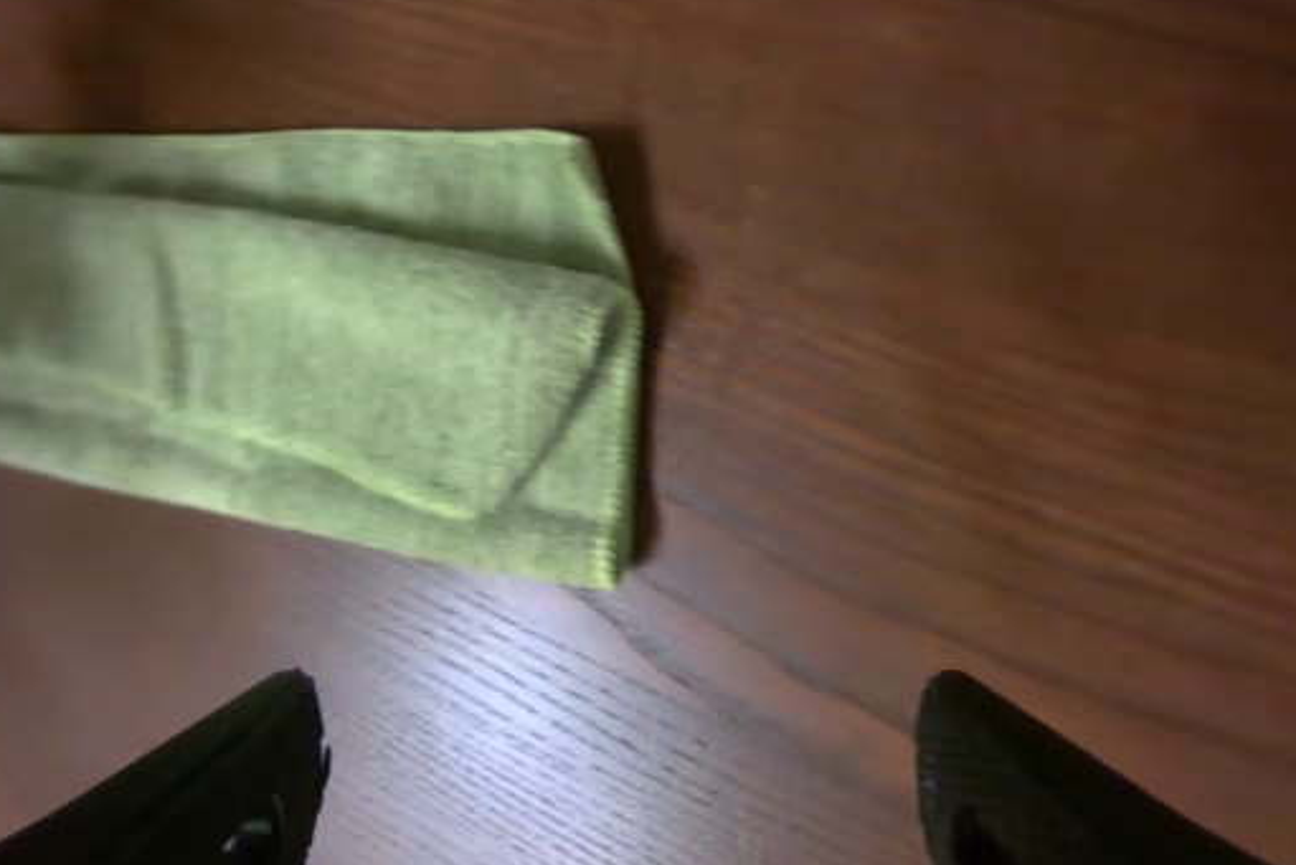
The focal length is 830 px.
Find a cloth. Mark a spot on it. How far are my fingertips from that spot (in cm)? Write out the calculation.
Where the fingertips would meet: at (607, 737), depth ≈ 9.5 cm
Cloth: at (287, 328), depth ≈ 25.5 cm
Ahead = object depth - fingertip depth = 25.5 - 9.5 = 16.0 cm
Right of the fingertips ≈ -10.0 cm
Down from the fingertips ≈ -6.8 cm
Distance = √(ahead² + right² + down²) = √(16.0² + (-10.0)² + (-6.8)²) = 20.1 cm
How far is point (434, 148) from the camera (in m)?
0.246
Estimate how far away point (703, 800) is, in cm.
23.1
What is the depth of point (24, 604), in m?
0.324
